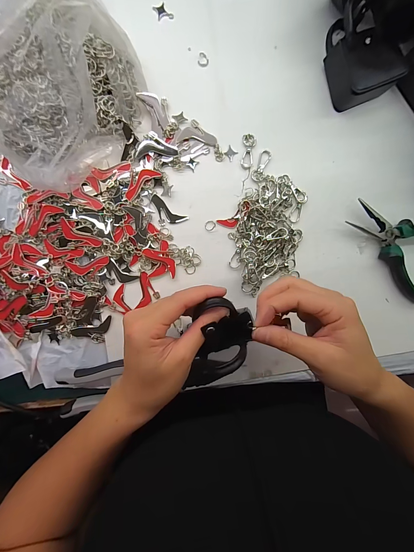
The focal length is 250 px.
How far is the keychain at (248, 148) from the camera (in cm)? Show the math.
Edges: (249, 133), (247, 170)
True size ~ 4.4 cm
Size in pixels = sqrt((249 - 247)**2 + (170 - 133)**2) = 37 px
Depth = focal length * true size / size in pixels = 250 * 4.4 / 37 = 29.7 cm
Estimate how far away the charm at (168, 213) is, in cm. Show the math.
Edges: (151, 196), (185, 221)
True size ~ 5.0 cm
Size in pixels = sqrt((185 - 151)**2 + (221 - 196)**2) = 42 px
Depth = focal length * true size / size in pixels = 250 * 5.0 / 42 = 29.8 cm
